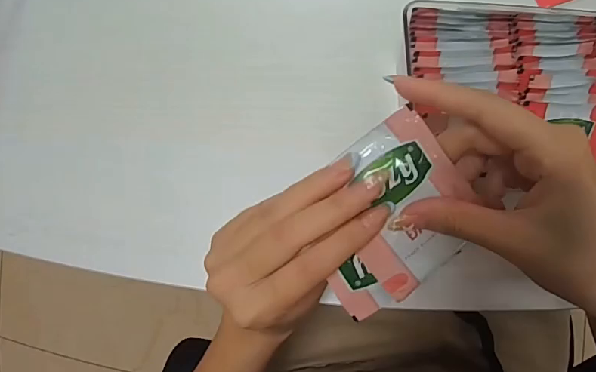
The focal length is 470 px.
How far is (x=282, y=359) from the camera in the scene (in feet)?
1.656

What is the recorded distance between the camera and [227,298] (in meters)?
0.222

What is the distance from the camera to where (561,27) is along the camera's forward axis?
0.820ft

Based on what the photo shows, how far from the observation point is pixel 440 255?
8.55 inches

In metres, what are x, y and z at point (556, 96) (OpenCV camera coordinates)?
(0.160, -0.054, 0.252)

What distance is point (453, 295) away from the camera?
0.945 feet

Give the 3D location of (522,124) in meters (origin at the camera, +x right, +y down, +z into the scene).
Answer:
(0.091, -0.024, 0.173)

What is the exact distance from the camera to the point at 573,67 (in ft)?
0.820

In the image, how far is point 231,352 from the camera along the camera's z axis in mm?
292

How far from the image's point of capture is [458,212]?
0.645 feet

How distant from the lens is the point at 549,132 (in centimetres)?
16.7
